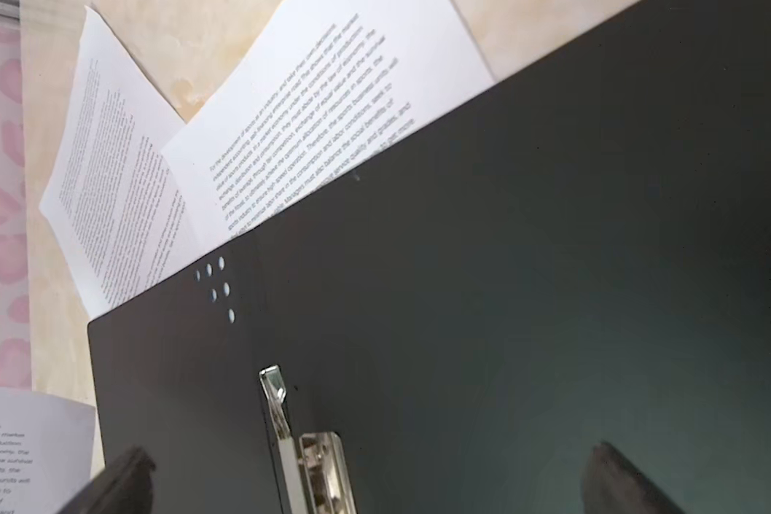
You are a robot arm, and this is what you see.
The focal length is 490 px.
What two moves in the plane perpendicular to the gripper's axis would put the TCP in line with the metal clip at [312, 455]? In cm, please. It's 2.3 cm to the left and 12.3 cm down in the gripper's frame.
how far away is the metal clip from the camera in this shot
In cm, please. It's about 23.5 cm away.
